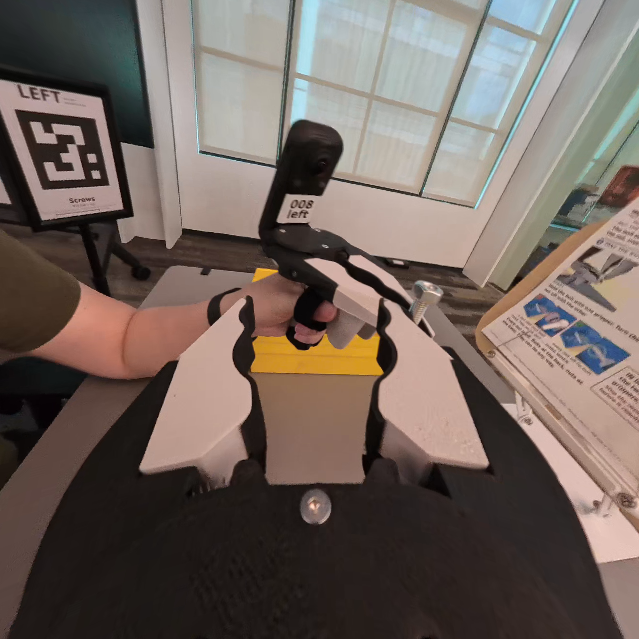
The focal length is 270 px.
Q1. Please compute the straight-line distance between pixel [444, 75] and the bolt at pixel [420, 306].
1. 205.1 in
2. 128.2 in
A1. 2.

Q2. Report the depth value at the bolt at pixel [420, 306].
1. 2.5 in
2. 4.1 in
3. 6.6 in
4. 1.6 in
A2. 3.

Q3. camera to the bin at pixel [314, 359] distance pls
1. 18.1 in
2. 31.0 in
3. 6.2 in
4. 10.6 in
A3. 1.

Q4. From where this photo was taken, how far away is the sheet at pixel [570, 328]?
1. 13.2 in
2. 6.0 in
A4. 1.

Q5. How far is the framed marker sign at pixel [62, 155] from me, looking through this camera?
1. 34.4 in
2. 24.5 in
A5. 2.

Q6. At what distance from the camera does pixel [419, 107] appear?
1. 162.6 in
2. 270.1 in
3. 97.9 in
A6. 3.

Q7. how far between the framed marker sign at pixel [62, 155] and the sheet at pixel [570, 328]
1. 16.3 in
2. 25.8 in
3. 40.6 in
4. 64.1 in
A7. 3.

Q8. Depth of pixel [228, 509] from the viewer?
1. 1.9 in
2. 1.0 in
A8. 1.

